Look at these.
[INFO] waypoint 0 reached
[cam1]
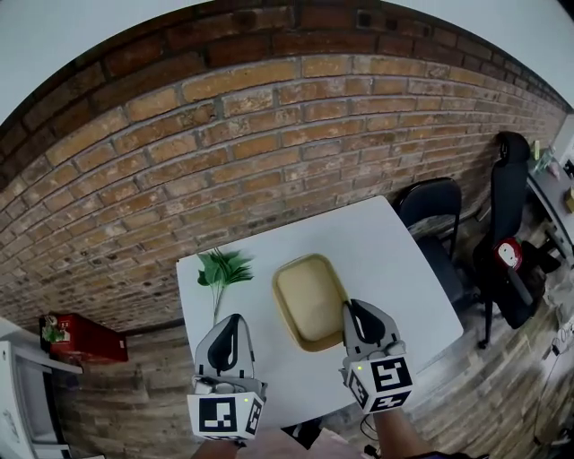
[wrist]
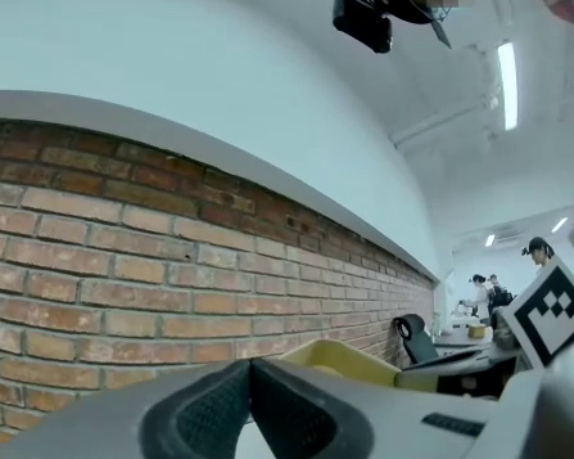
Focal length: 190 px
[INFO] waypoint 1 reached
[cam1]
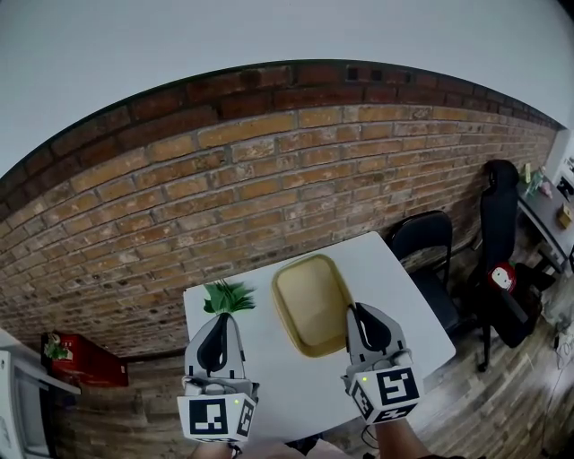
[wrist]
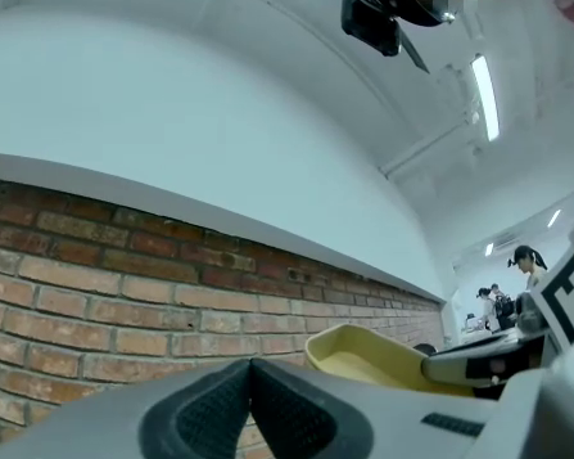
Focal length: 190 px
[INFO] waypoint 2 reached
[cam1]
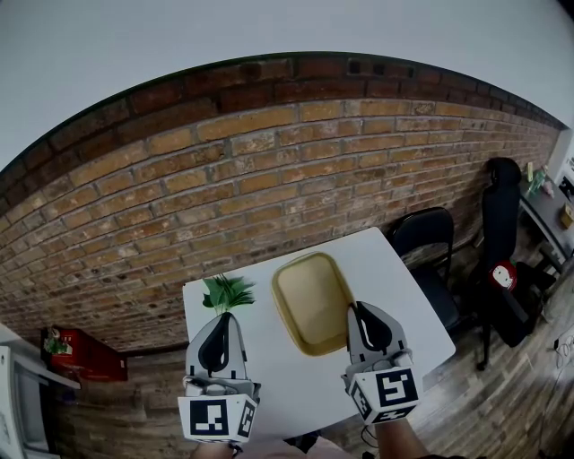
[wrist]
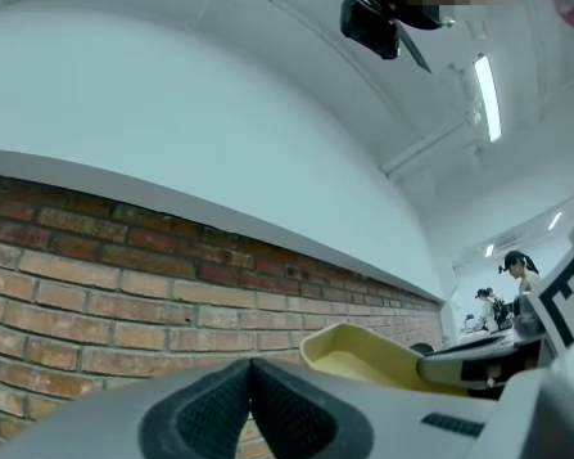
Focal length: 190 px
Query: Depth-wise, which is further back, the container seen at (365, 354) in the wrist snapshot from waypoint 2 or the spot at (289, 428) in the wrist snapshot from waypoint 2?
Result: the container seen at (365, 354) in the wrist snapshot from waypoint 2
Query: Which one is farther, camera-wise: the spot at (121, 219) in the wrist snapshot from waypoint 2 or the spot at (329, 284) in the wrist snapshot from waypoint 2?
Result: the spot at (329, 284) in the wrist snapshot from waypoint 2
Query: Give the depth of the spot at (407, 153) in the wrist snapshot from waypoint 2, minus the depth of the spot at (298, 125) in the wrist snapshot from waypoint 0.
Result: 1302 millimetres
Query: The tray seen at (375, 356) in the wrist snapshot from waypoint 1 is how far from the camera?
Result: approximately 195 millimetres
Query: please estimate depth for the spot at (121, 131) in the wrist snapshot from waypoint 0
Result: approximately 318 millimetres
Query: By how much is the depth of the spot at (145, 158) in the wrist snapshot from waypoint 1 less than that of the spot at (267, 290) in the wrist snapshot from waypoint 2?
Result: 223 millimetres
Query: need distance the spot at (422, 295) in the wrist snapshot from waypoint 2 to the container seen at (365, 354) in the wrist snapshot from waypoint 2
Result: approximately 1937 millimetres
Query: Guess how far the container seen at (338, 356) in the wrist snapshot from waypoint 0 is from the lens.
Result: approximately 213 millimetres
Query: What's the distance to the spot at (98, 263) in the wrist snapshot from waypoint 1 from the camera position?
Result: approximately 282 millimetres
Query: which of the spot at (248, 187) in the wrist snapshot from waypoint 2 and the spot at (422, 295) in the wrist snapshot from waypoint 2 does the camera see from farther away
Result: the spot at (422, 295) in the wrist snapshot from waypoint 2
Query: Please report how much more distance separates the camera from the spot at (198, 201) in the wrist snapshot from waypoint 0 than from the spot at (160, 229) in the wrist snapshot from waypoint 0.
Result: approximately 87 millimetres
